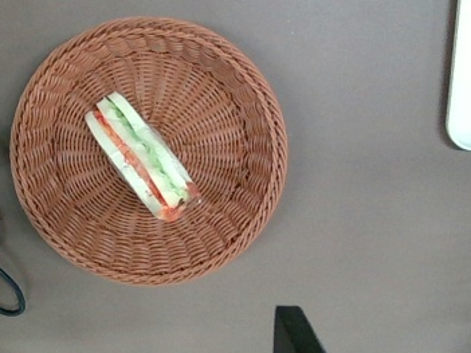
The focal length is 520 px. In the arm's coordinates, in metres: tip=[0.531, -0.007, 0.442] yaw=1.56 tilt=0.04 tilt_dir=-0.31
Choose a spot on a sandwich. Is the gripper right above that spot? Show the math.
Sandwich: at (141, 156)
Spot straight below the gripper: (156, 115)
Gap right in the picture ≈ -0.014 m
Gap up in the picture ≈ -0.029 m
Picture right, in the arm's axes = (cos(yaw), sin(yaw)) = (cos(1.56), sin(1.56)) = (0.011, 1.000)
Picture up, in the arm's axes = (-sin(yaw), cos(yaw)) = (-1.000, 0.011)
Move = gap right * picture right + gap up * picture up = -0.014 * (0.011, 1.000) + (-0.029) * (-1.000, 0.011) = (0.029, -0.014) m
Target = tip + move = (0.531, -0.007) + (0.029, -0.014) = (0.560, -0.021) m
Distance to move = sqrt(0.029^2 + (-0.014)^2) = 0.032 m
Lined up (within 0.02 m)? 0.032 >= 0.02, so no
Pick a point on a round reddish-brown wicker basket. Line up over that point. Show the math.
Round reddish-brown wicker basket: at (54, 207)
Spot straight below the gripper: (156, 115)
Gap right in the picture ≈ -0.116 m
Gap up in the picture ≈ -0.101 m
Picture right, in the arm's axes = (cos(yaw), sin(yaw)) = (cos(1.56), sin(1.56)) = (0.011, 1.000)
Picture up, in the arm's axes = (-sin(yaw), cos(yaw)) = (-1.000, 0.011)
Move = gap right * picture right + gap up * picture up = -0.116 * (0.011, 1.000) + (-0.101) * (-1.000, 0.011) = (0.100, -0.117) m
Target = tip + move = (0.531, -0.007) + (0.100, -0.117) = (0.631, -0.124) m
Distance to move = sqrt(0.100^2 + (-0.117)^2) = 0.154 m
Lined up before moving (within 0.02 m)? 0.154 >= 0.02, so no
